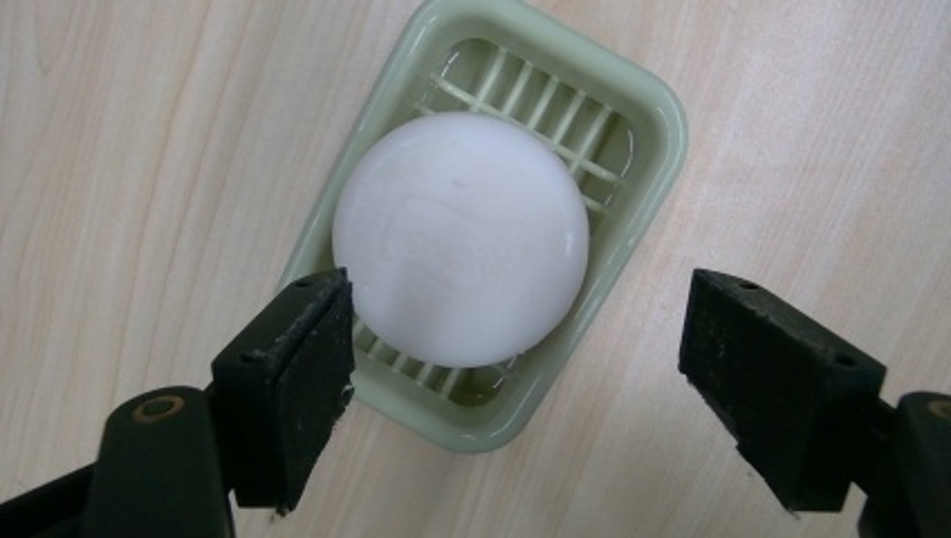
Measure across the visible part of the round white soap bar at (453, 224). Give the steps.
True size ≈ 6.3 cm
Opposite edges: (404, 125), (519, 354)
Size in the image = √((519 - 404)² + (354 - 125)²) = 256 px
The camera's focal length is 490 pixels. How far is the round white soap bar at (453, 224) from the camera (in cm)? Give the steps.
Depth = focal length · true size / size in the image = 490 · 6.3 / 256 = 12.1 cm
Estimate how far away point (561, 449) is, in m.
0.177
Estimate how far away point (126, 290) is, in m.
0.182
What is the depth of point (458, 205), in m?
0.114
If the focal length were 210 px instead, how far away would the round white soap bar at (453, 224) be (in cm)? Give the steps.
Depth = focal length · true size / size in the image = 210 · 6.3 / 256 = 5.2 cm
